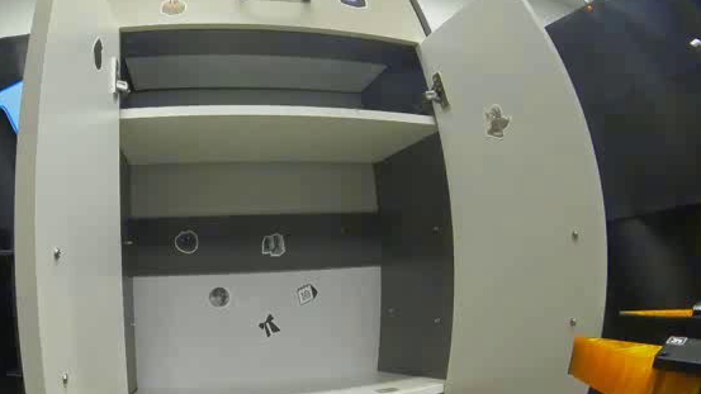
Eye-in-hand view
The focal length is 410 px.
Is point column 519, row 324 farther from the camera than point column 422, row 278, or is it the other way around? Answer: As for point column 519, row 324 and point column 422, row 278, the farther away is point column 422, row 278.
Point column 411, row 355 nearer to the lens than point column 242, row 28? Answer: No
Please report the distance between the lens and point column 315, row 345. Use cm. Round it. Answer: From where the picture was taken, point column 315, row 345 is about 69 centimeters away.
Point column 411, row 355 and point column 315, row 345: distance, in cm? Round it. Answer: As the crow flies, point column 411, row 355 to point column 315, row 345 is 18 centimeters.
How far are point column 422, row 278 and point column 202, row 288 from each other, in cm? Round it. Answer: Between point column 422, row 278 and point column 202, row 288, the distance is 37 centimeters.
